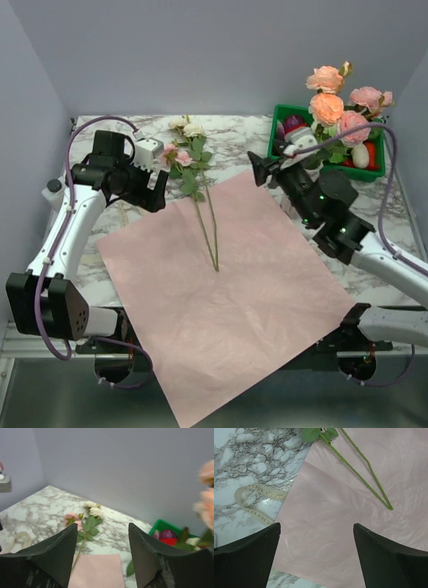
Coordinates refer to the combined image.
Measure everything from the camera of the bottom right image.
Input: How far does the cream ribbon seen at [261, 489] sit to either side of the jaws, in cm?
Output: left: 13.0 centimetres
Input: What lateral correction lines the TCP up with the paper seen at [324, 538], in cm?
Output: right: 1.3 centimetres
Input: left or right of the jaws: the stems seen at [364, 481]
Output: right
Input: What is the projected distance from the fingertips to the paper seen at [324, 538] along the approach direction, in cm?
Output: approx. 7.6 centimetres
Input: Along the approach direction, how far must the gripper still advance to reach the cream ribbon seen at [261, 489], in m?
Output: approx. 0.141 metres
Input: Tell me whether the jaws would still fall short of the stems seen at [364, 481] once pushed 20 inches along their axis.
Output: no
